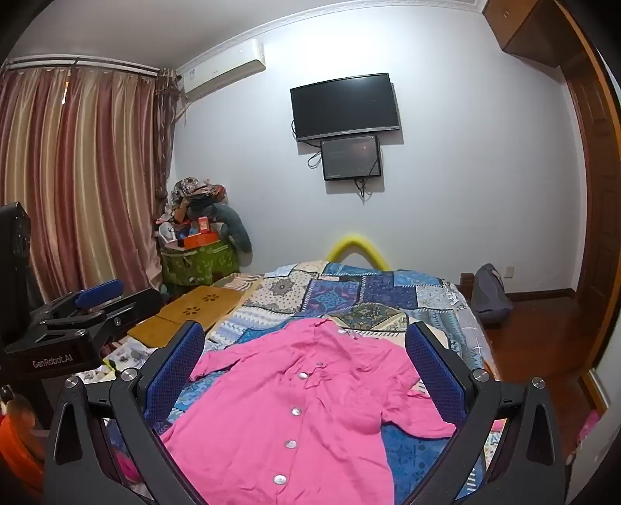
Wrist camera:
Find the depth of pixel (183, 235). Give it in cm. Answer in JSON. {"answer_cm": 181.7}
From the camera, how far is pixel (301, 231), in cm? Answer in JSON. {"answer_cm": 184.7}
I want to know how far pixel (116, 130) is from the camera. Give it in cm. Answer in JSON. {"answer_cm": 134.5}
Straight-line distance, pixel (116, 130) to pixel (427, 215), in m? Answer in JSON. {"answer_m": 2.566}
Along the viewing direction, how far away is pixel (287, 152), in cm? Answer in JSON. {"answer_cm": 170.4}
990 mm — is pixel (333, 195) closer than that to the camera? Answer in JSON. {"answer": false}
